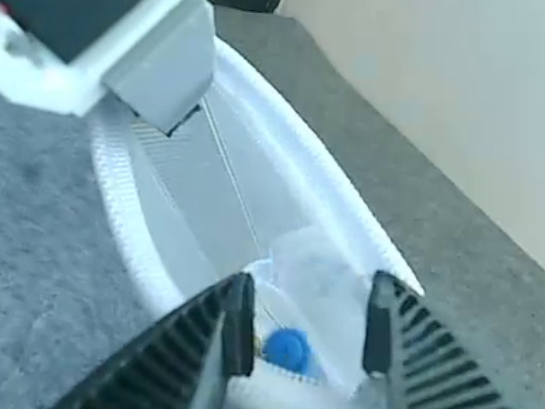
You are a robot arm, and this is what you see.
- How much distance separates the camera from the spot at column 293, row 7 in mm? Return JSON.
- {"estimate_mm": 753}
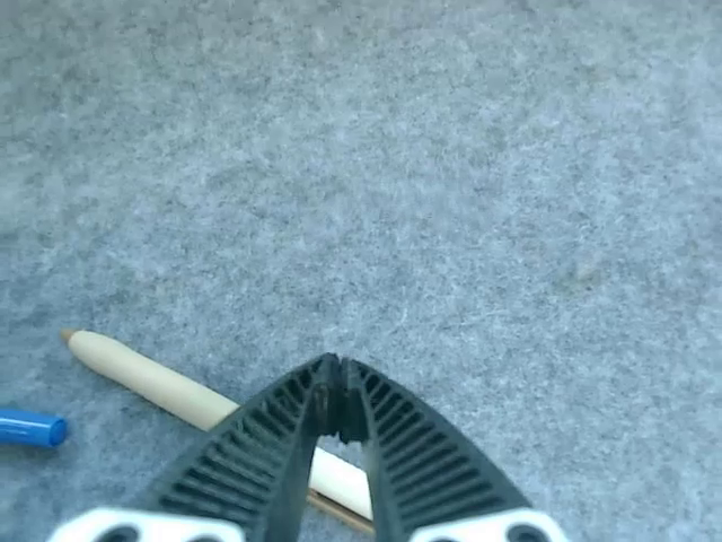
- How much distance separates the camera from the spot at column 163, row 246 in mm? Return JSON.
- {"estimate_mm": 179}
